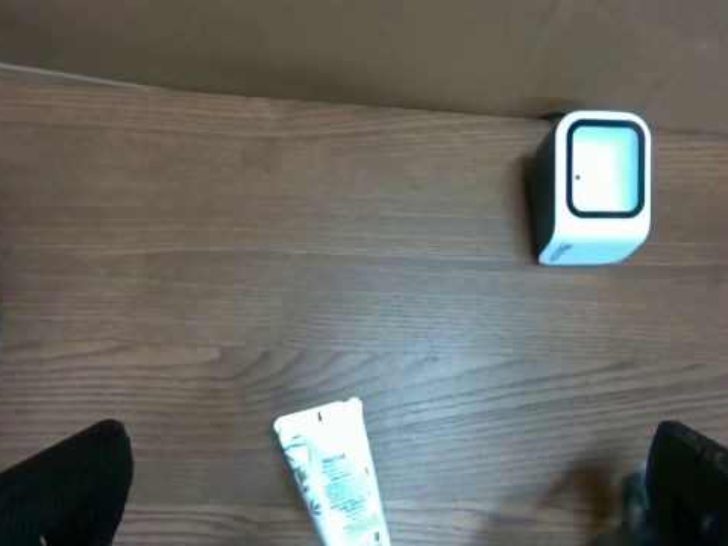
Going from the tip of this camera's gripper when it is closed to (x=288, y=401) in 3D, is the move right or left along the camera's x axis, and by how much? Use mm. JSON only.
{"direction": "left", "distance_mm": 65}

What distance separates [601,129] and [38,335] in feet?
1.662

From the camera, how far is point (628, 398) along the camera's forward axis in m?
0.436

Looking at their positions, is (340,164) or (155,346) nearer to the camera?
(155,346)

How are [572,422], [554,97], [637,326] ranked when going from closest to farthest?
[572,422] < [637,326] < [554,97]

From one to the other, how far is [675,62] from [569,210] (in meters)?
0.179

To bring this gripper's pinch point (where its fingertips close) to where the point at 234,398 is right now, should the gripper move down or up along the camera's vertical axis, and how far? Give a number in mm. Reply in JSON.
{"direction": "down", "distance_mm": 70}

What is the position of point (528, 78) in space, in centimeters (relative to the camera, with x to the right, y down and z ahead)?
(15.9, -18.8, 46.7)

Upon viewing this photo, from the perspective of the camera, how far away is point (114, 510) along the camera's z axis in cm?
9.3

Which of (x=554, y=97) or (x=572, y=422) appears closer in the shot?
(x=572, y=422)

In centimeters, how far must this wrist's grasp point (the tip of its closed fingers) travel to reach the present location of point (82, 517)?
5.2

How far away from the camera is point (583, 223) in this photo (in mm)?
413

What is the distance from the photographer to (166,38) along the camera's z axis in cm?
46.0

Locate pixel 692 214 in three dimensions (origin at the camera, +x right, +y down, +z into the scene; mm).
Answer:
(343, -61, 498)

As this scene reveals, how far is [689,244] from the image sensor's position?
48.7 cm

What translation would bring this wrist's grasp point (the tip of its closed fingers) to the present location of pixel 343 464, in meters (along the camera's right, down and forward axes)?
(-0.018, 0.113, 0.281)

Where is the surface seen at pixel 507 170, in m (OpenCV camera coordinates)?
(0.146, -0.104, 0.497)

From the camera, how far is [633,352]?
0.449 metres

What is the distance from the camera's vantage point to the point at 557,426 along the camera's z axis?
0.424 metres

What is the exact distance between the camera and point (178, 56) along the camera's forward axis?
1.566ft

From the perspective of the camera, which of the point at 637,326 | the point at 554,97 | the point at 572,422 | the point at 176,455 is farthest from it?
the point at 554,97

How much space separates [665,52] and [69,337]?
57.2 centimetres

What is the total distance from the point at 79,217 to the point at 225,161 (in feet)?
0.453

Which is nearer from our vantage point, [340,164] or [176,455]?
[176,455]

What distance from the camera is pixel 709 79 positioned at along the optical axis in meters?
0.453

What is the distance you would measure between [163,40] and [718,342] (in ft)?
1.967

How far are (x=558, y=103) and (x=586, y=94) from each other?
27 millimetres
